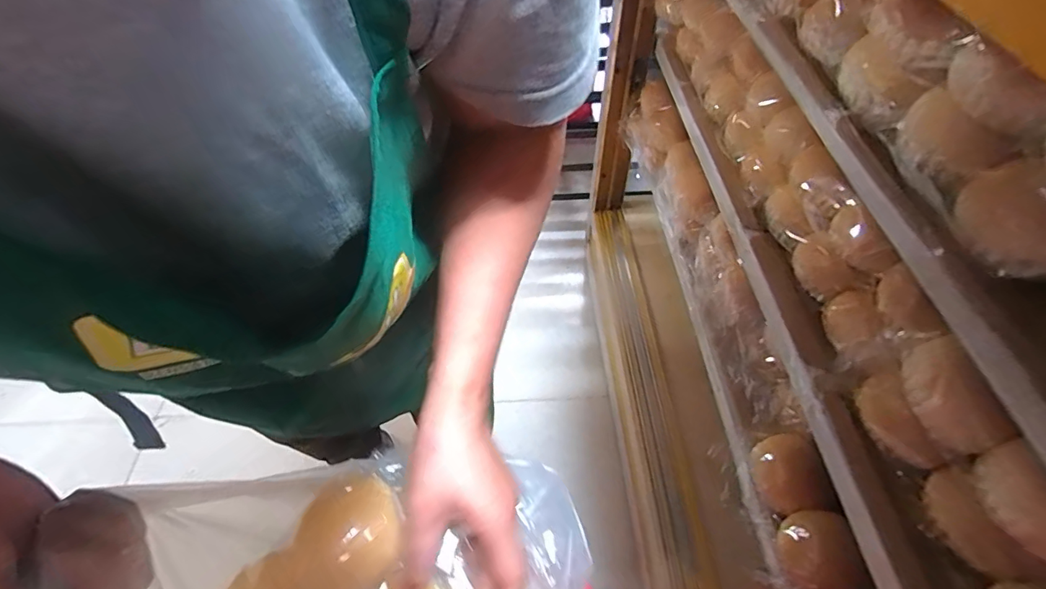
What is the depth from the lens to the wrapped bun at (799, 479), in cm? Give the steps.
Opposite edges: (751, 474), (828, 474)
True size across the view ≈ 8.8 cm
Apparent size = 828 - 751 = 77 px
Focal length ≈ 480 px
Distance from the camera = focal length × true size / apparent size = 480 × 8.8 / 77 = 54.9 cm
